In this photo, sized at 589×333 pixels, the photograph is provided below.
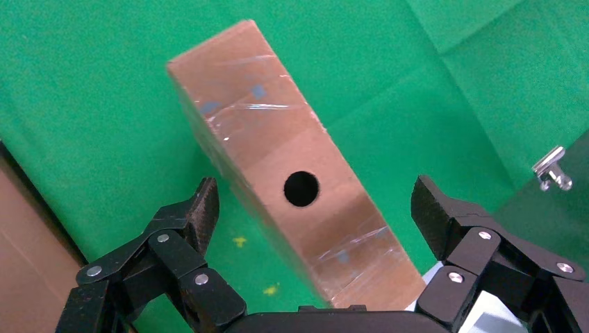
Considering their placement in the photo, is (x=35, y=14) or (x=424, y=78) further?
(x=424, y=78)

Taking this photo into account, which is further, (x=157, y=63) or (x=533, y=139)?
(x=533, y=139)

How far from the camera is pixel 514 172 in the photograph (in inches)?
20.55

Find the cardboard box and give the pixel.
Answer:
[291, 187]

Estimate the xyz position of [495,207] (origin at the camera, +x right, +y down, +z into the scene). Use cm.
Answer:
(34.1, 6.3, 51.0)

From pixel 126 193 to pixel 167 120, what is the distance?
9.6 centimetres

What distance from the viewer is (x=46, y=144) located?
322 millimetres

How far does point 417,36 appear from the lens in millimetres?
461

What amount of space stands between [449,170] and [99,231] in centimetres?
49.4

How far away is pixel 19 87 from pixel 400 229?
1.645 ft

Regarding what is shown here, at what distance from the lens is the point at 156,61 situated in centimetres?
35.4

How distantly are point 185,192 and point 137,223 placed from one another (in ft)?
0.209

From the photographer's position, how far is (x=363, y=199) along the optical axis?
20.6 cm

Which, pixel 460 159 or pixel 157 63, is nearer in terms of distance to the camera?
pixel 157 63

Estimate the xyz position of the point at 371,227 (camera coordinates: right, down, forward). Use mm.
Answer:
(52, 40, 207)

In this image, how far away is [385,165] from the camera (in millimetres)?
446

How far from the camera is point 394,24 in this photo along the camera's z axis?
449 mm

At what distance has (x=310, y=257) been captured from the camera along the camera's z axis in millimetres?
197
